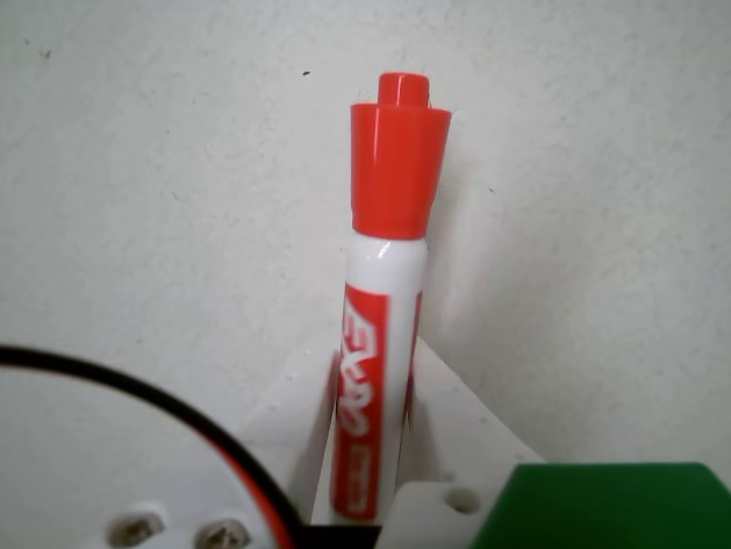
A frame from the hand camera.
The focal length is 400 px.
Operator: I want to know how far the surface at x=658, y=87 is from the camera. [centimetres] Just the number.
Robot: 9.2
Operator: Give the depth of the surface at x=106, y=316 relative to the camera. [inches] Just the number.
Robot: 4.9
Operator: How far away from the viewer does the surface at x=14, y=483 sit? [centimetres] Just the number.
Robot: 14.9
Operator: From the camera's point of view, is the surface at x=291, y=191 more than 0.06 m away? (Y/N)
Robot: Y
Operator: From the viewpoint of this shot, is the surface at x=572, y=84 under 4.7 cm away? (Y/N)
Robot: N
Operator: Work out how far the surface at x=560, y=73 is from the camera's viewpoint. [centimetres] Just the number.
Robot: 9.4
